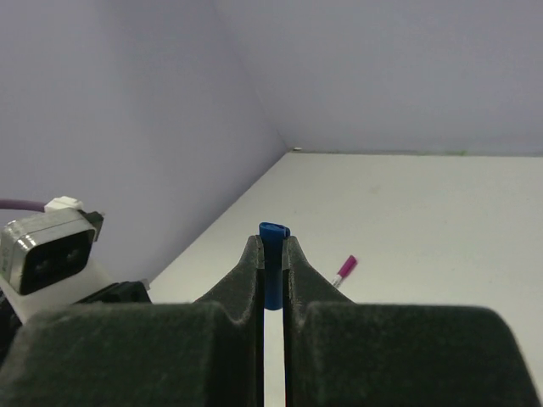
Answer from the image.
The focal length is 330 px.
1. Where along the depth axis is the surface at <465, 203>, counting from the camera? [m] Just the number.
0.527
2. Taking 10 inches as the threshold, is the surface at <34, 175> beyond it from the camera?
Yes
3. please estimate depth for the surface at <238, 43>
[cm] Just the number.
85.7
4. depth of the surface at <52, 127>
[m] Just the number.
0.649
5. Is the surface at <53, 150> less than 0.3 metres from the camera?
No
